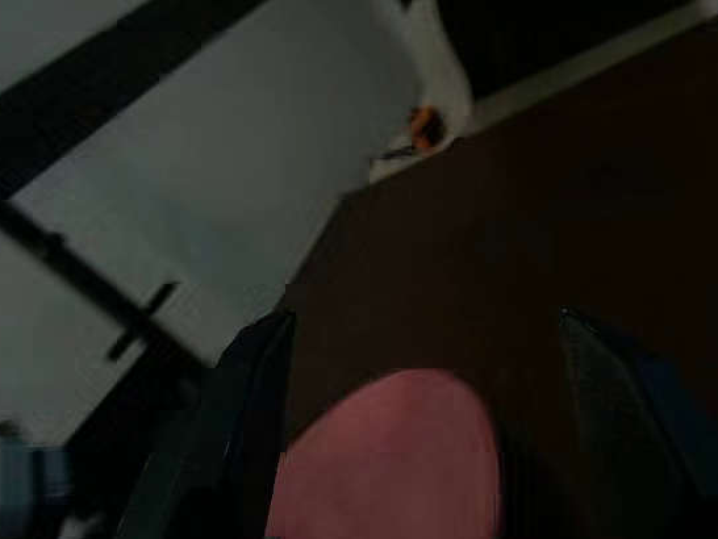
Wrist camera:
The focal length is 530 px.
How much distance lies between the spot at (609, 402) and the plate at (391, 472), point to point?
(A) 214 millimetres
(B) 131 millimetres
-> A
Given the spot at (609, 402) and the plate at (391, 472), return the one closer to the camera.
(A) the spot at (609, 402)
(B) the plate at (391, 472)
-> A
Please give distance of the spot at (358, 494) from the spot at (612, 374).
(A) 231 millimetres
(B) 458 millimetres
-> A
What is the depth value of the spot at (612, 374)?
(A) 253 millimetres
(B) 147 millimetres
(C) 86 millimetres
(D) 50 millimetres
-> C
